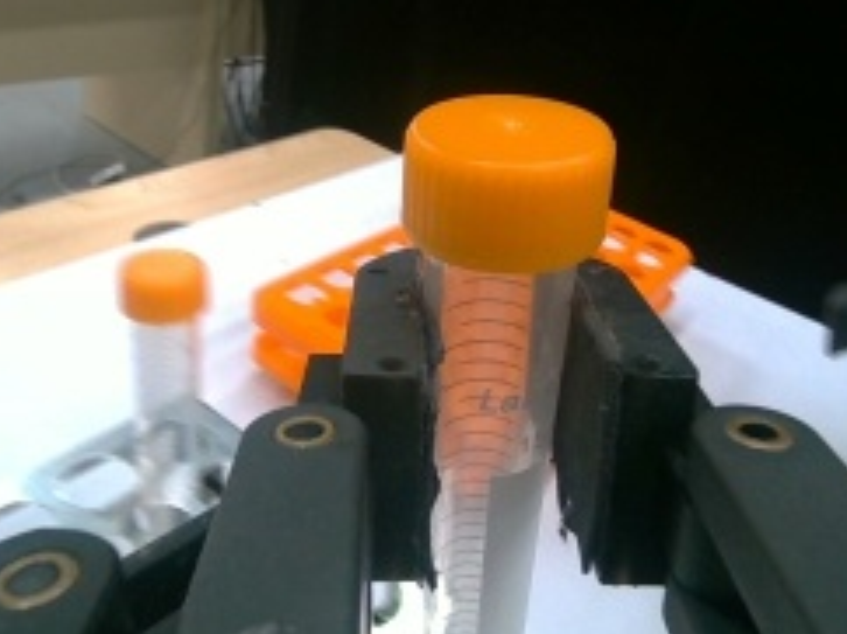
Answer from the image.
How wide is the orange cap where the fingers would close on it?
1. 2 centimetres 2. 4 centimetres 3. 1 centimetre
1.

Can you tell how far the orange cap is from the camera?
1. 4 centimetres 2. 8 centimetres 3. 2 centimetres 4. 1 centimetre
2.

